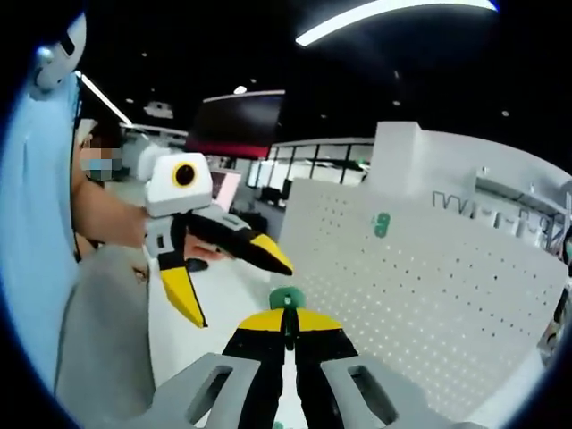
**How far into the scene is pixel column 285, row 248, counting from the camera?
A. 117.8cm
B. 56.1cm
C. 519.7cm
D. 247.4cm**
B

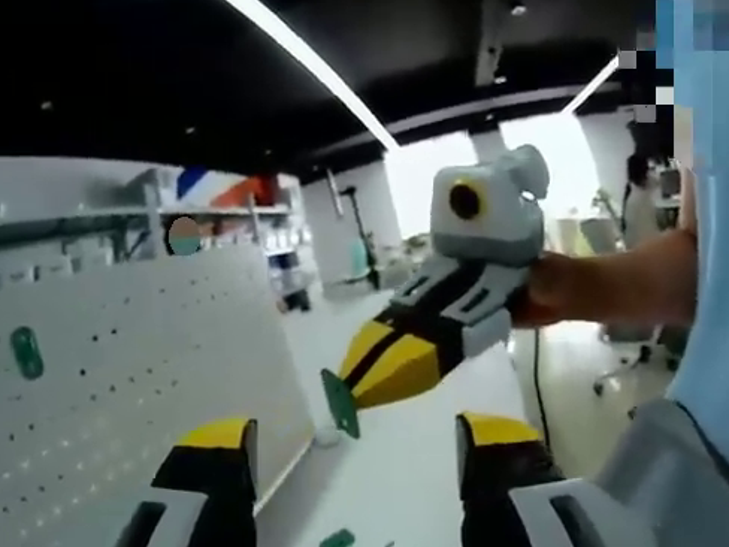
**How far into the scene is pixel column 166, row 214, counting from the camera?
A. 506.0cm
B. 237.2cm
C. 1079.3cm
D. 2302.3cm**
B

